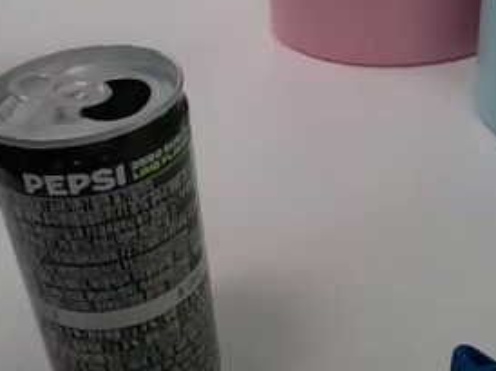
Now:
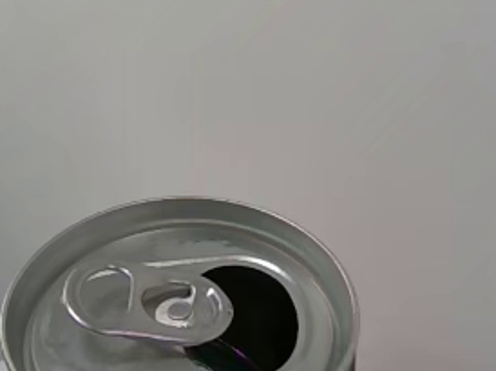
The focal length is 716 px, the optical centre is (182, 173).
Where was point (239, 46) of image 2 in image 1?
out of view
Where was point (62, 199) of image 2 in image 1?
out of view
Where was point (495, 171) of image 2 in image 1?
out of view
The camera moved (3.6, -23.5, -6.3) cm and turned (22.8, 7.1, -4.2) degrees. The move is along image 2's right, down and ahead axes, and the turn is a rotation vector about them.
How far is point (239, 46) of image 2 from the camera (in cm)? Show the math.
Match in image 1: out of view, so can't triangulate
Depth by eye ~ 70.6 cm
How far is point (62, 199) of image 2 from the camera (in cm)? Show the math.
Match in image 1: out of view, so can't triangulate
Depth by eye ~ 102.6 cm
